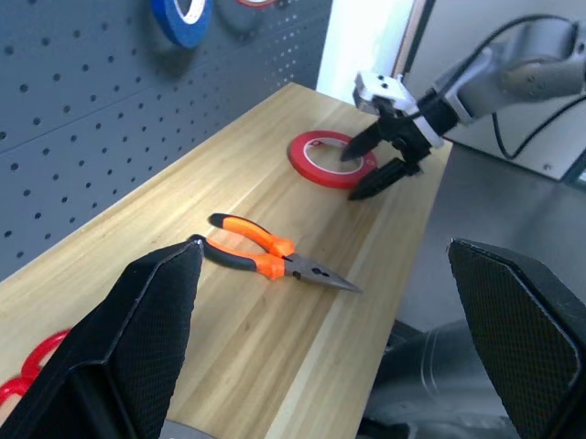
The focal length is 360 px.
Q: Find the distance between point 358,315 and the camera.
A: 0.330 m.
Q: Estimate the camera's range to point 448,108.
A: 0.378 m.
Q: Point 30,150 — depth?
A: 0.254 m.
